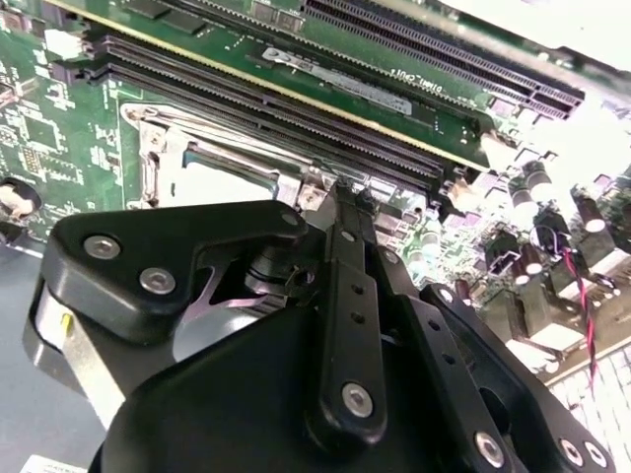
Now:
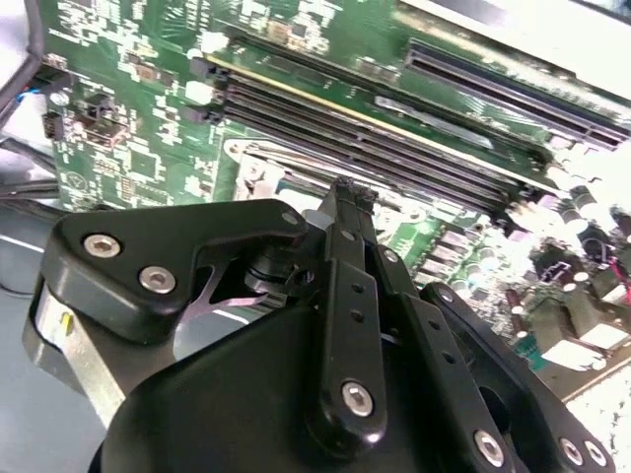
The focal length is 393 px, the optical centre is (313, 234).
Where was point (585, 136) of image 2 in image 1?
[529, 100]
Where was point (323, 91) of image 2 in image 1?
[196, 40]
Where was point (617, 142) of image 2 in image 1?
[569, 107]
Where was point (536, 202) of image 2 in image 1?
[471, 182]
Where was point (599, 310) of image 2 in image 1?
[555, 307]
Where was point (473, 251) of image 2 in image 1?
[415, 236]
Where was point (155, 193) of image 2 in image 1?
[61, 166]
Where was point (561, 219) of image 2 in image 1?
[511, 201]
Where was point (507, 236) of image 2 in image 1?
[441, 221]
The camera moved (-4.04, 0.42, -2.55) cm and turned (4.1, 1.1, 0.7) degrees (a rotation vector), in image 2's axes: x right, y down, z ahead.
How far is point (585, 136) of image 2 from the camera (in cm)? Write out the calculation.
Match in image 1: (529, 100)
Lens distortion: small
Without the rotation = (529, 100) rotated by (-4.1, -1.1, -0.7) degrees = (513, 129)
Shift in x = 513 − 585 = -72 px
Pixels from centre = 513 − 313 = 200 px
Depth = (focal length × move right − pixels from centre × move ahead) ÷ shift = (393 × (-4.04) − 200 × (-2.55)) ÷ (-72) = (-1587.72 − (-510)) ÷ (-72) = -1077.72 ÷ (-72) = 15.0 cm
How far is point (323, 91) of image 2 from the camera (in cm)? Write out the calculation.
Match in image 1: (196, 40)
Lens distortion: small
Without the rotation = (196, 40) rotated by (-4.1, -1.1, -0.7) degrees = (189, 74)
Shift in x = 189 − 323 = -134 px
Pixels from centre = 189 − 313 = -124 px
Depth = (focal length × move right − pixels from centre × move ahead) ÷ shift = (393 × (-4.04) − (-124) × (-2.55)) ÷ (-134) = (-1587.72 − 316.2) ÷ (-134) = -1903.92 ÷ (-134) = 14.2 cm
